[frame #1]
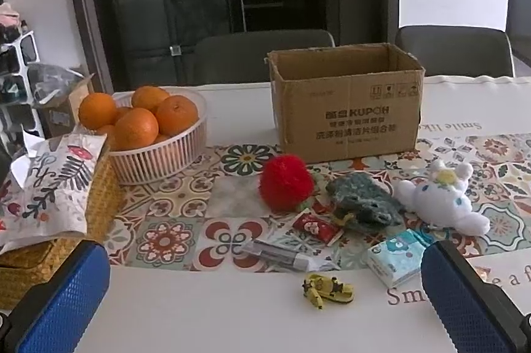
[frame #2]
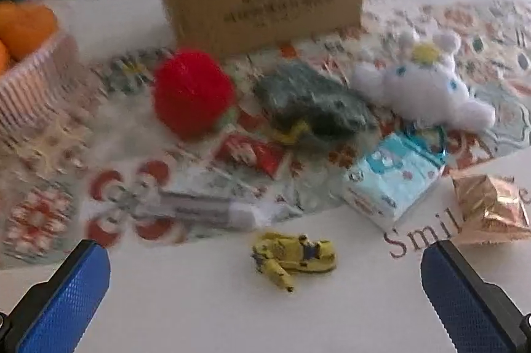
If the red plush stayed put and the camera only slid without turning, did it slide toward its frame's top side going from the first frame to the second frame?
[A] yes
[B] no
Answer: B
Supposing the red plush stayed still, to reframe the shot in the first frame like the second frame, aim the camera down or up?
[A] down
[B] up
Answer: A
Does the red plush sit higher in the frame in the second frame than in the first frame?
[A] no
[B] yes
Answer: B
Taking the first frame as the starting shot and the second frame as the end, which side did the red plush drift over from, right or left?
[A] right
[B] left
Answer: A
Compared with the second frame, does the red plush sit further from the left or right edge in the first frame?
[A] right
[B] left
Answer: B
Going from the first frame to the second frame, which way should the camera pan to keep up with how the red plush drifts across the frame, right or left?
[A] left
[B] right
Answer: A
